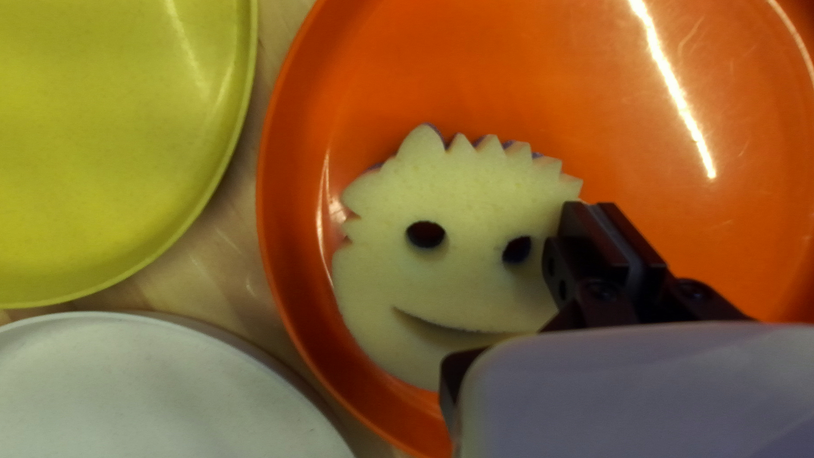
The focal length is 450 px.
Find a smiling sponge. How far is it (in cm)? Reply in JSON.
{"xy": [439, 285], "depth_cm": 17.2}
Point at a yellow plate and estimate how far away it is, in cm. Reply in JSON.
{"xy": [128, 70], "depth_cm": 19.0}
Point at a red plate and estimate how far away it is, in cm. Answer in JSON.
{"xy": [654, 91], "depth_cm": 18.2}
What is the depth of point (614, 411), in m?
0.07
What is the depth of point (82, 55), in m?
0.19
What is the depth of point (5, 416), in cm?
24.0
